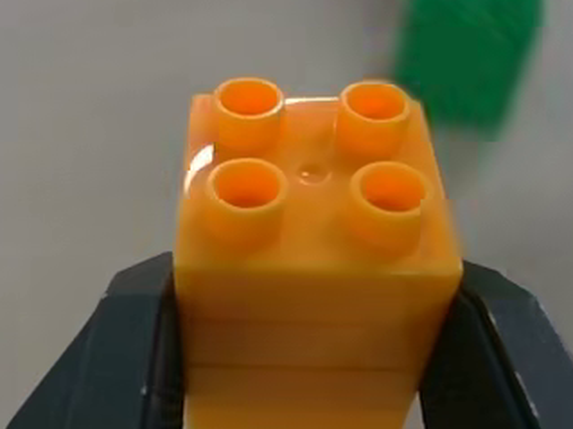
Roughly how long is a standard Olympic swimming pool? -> A standard Olympic swimming pool is 50 metres long.
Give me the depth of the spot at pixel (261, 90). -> approximately 9.3 centimeters
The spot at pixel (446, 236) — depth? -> approximately 8.4 centimeters
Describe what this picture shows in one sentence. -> An orange toy block with four hollow studs is held between two dark gripper fingers above a grey surface, with a blurry green block in the background.
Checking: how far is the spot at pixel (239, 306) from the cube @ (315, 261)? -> approximately 1.1 centimeters
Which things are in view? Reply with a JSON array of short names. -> ["orange toy building block", "blurry green block", "dark gripper fingers", "grey surface"]
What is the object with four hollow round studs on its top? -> It is an orange toy building block.
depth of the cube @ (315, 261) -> approximately 8.0 centimeters
